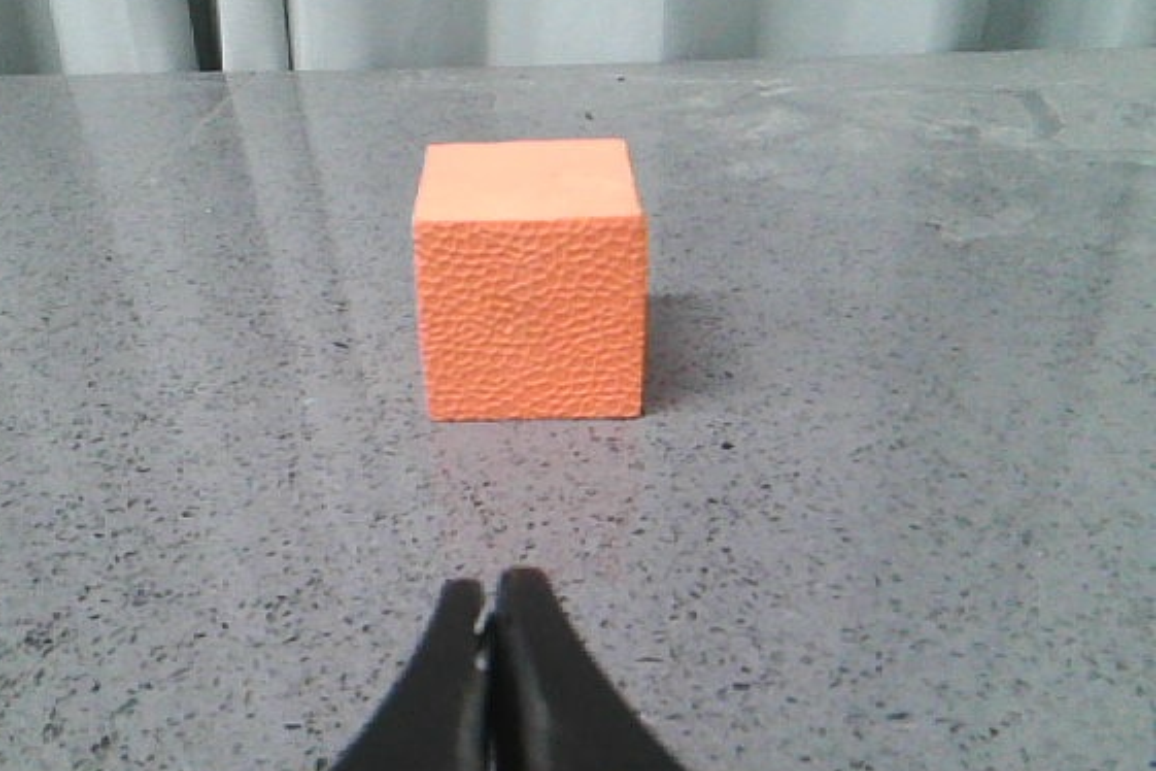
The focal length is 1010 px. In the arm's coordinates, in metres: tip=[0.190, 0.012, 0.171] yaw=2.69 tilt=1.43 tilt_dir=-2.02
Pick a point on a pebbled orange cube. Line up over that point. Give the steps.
Pebbled orange cube: pixel (530, 306)
Spot straight below the gripper: below the image
Gap right in the image: about 0.005 m
Gap up in the image: about 0.152 m
Image right, in the arm's axes = (cos(yaw), sin(yaw)) = (cos(2.69), sin(2.69)) = (-0.900, 0.436)
Image up, in the arm's axes = (-sin(yaw), cos(yaw)) = (-0.436, -0.900)
Move = gap right * image right + gap up * image up = 0.005 * (-0.900, 0.436) + 0.152 * (-0.436, -0.900) = (-0.071, -0.135) m
Goal = tip + move = (0.190, 0.012) + (-0.071, -0.135) = (0.119, -0.123) m
Distance to move = sqrt((-0.071)^2 + (-0.135)^2) = 0.153 m
Lined up already (within 0.02 m)? 0.153 >= 0.02, so no
